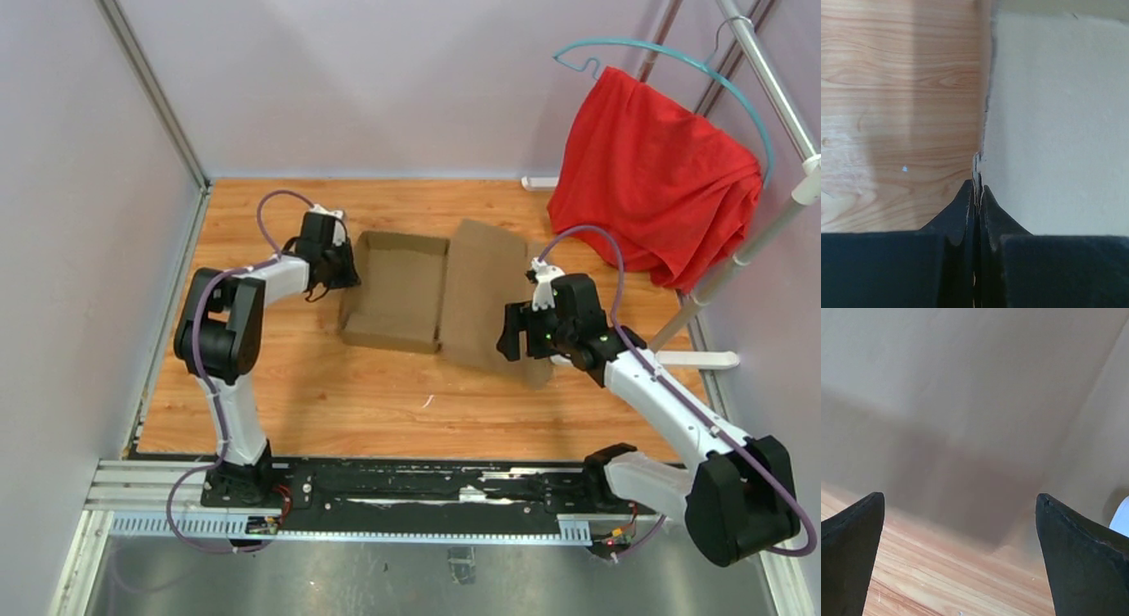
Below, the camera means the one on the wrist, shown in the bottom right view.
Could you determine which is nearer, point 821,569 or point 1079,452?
point 821,569

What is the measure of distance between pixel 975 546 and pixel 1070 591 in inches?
5.59

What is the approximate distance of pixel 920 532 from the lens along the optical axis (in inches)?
9.88

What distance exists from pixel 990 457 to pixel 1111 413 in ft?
0.280

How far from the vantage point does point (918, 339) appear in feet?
0.753

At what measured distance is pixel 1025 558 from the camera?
23.4 cm

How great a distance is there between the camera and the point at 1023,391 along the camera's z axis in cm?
21.8

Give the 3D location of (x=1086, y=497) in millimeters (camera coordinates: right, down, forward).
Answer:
(76, 24, 218)

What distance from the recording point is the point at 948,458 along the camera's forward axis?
0.237 metres

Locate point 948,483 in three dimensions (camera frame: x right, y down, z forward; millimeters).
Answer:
(-20, 16, 240)

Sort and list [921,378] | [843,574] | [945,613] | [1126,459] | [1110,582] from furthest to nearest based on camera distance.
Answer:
[945,613]
[921,378]
[1126,459]
[843,574]
[1110,582]

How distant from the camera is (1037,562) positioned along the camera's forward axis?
23.2 centimetres

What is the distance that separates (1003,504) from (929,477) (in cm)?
6.0

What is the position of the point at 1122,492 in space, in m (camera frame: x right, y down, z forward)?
(0.097, 0.020, 0.212)

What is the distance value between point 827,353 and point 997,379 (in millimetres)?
141

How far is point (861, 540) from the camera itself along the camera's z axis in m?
0.116

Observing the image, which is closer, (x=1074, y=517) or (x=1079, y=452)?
(x=1074, y=517)

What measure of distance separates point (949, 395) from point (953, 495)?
75 mm

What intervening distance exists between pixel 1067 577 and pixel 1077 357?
0.151m

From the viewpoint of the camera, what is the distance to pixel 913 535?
253 mm

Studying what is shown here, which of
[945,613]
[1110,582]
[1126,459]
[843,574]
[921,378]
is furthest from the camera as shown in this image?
[945,613]

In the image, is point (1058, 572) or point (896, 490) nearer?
point (1058, 572)

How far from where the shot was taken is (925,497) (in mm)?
246
